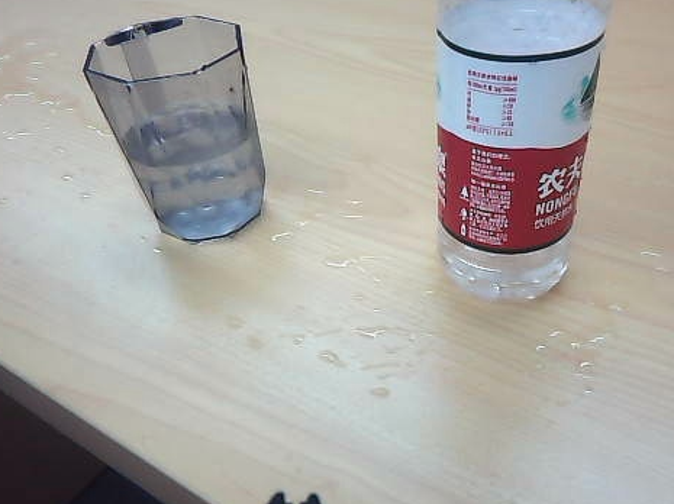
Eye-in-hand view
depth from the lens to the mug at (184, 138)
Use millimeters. Approximately 336 millimeters.
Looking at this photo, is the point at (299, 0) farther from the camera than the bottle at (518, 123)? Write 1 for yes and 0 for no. 1
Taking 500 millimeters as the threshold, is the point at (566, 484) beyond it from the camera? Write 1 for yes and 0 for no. 0
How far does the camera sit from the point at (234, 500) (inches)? The depth is 9.8 inches.
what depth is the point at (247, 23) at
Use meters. It's 0.643 meters away.
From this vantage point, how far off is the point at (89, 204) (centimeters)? 42.2 centimeters from the camera.
